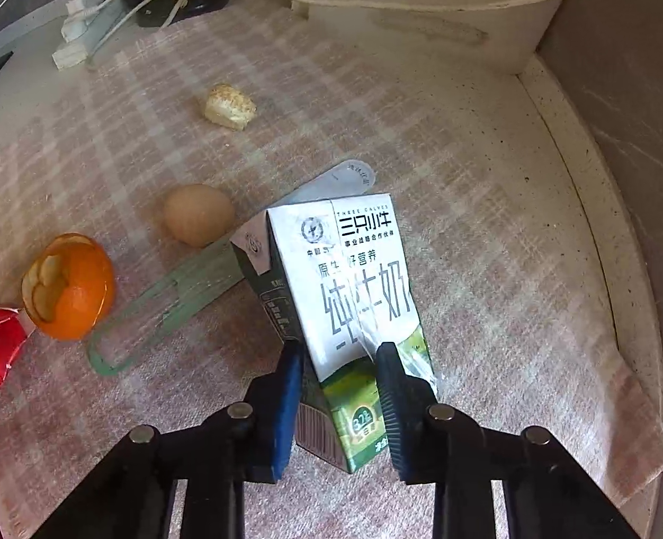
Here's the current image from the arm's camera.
From the camera, how far is the milk carton at pixel (x=348, y=299), in centimetres? Tell me briefly.

Approximately 12.3 centimeters.

Give me the depth of the checked cloth at pixel (x=492, y=267). Measure in centimetres. Tell me briefly.

Somewhere near 20.9 centimeters.

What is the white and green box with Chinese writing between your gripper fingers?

It is a milk carton.

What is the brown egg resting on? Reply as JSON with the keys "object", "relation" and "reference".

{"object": "brown egg", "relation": "on", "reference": "checked cloth"}

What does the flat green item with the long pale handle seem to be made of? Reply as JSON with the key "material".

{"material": "plastic"}

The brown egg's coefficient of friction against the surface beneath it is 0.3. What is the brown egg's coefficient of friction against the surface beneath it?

It is 0.3.

Which is nearest the camera out of the point at (x=124, y=232) and the point at (x=135, y=40)? Tell me briefly.

Pretty sure it's the point at (x=124, y=232).

